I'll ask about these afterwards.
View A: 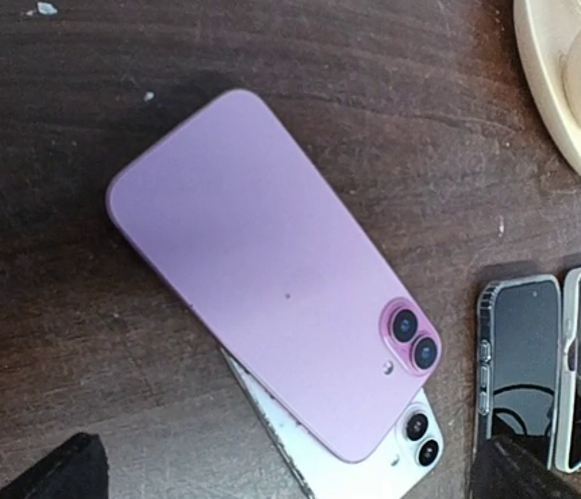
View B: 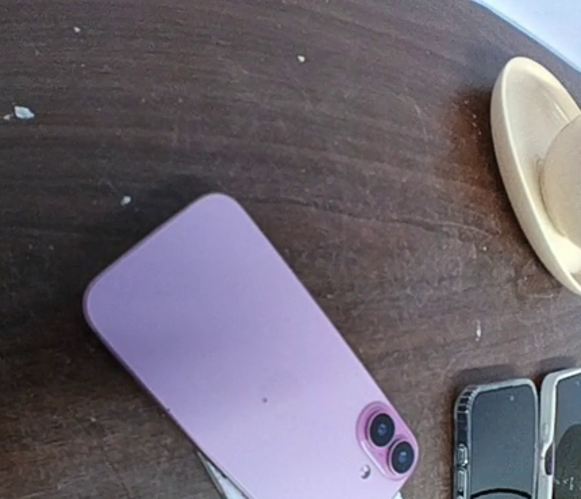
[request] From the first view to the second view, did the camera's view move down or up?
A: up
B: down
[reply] A: up
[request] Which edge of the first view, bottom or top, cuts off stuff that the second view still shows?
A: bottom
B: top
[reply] B: top
